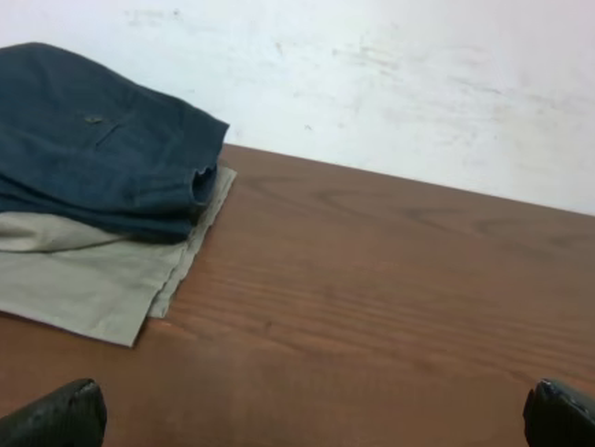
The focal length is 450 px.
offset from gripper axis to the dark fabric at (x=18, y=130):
left by 9 inches / up by 0 inches
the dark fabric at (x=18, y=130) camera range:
13 inches
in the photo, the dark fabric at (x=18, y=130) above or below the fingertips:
above
